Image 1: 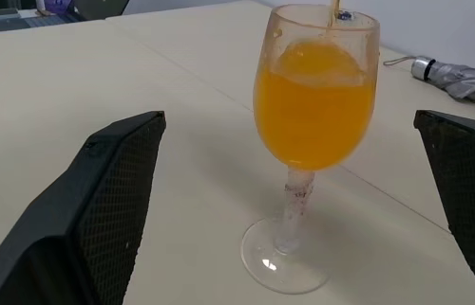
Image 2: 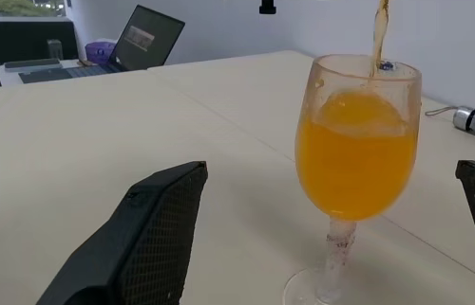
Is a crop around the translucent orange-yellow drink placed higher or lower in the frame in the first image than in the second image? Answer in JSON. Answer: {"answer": "higher"}
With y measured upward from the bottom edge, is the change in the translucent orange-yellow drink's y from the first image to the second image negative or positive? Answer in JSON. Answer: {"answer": "negative"}
